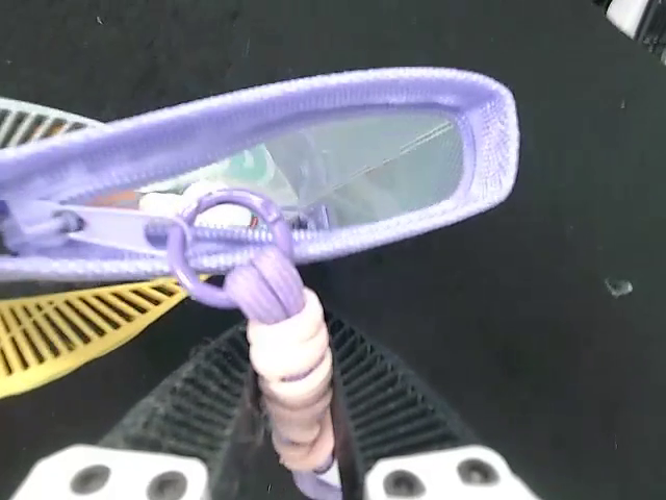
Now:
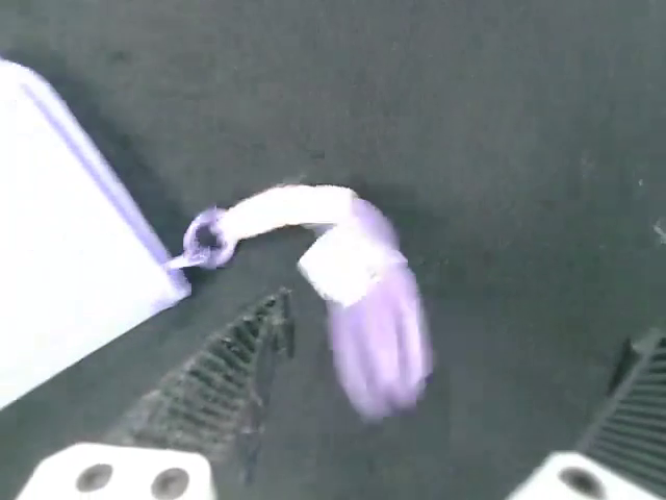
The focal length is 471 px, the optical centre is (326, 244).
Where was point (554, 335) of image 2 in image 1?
[534, 307]
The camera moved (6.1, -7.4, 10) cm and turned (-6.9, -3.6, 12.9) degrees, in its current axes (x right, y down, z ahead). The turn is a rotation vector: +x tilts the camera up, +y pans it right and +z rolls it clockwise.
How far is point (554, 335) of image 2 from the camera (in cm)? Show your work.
In image 1: (534, 307)
Lens distortion: small
Corrected for the turn = (534, 307) rotated by (6.9, 3.6, -12.9) degrees = (572, 199)
Parallax in y = 199 - 335 = -136 px
Pixels from centre = 199 - 244 = -45 px
Depth = (focal length × move down - pixels from centre × move ahead) / parallax = (471 × (-7.4) - (-45) × 10) / (-136) = (-3485.4 - (-450)) / (-136) = -3035.4 / (-136) = 22.3 cm
